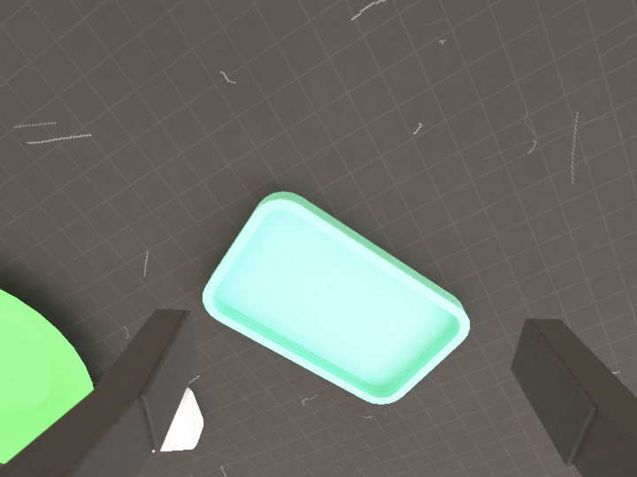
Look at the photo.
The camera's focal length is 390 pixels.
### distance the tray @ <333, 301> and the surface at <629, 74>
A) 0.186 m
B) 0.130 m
A

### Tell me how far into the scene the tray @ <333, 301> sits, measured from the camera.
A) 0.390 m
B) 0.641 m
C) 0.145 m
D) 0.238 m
D

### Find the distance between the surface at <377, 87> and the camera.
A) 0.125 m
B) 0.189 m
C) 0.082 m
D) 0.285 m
B

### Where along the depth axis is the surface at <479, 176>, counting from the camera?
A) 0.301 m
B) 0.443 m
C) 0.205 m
C

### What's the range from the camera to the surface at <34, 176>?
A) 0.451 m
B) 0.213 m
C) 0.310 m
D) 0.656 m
B

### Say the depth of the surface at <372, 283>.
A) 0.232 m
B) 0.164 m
A

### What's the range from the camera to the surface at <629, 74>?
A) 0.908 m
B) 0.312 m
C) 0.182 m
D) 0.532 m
C

